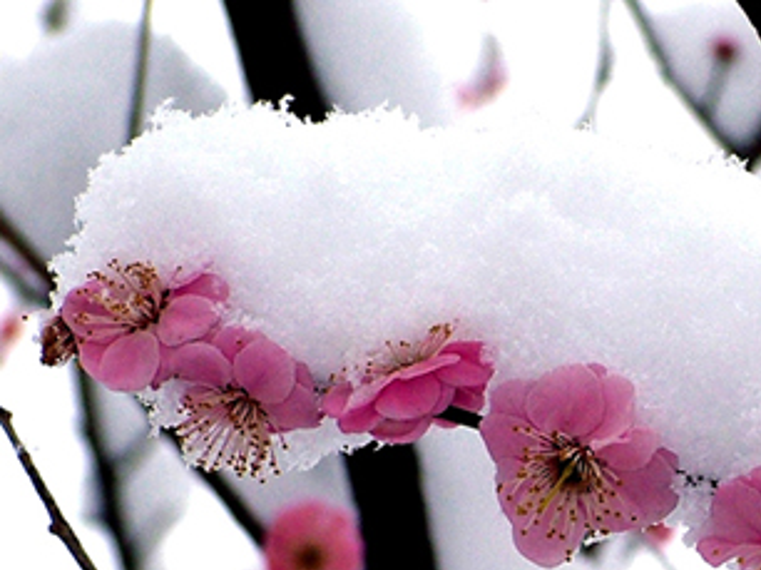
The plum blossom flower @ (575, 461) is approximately 25 millimeters in width.
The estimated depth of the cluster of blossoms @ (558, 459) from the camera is 265 millimeters.
